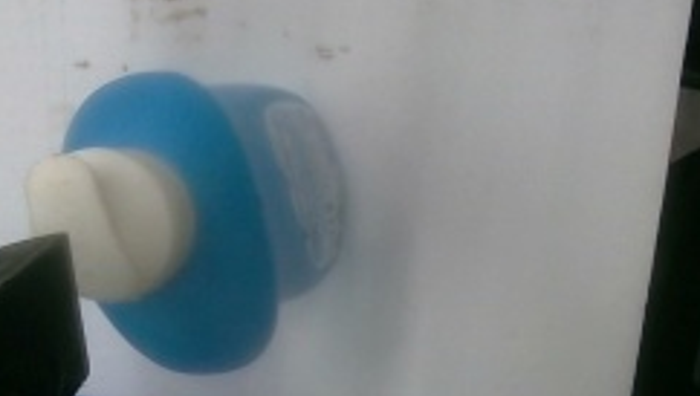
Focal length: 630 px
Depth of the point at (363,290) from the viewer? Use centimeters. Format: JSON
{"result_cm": 31.6}

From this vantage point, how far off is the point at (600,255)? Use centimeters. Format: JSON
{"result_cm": 30.1}

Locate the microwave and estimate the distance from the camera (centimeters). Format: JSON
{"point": null, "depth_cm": null}

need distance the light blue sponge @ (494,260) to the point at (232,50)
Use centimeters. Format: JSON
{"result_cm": null}

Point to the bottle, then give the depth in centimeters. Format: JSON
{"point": [212, 241], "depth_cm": 14.7}

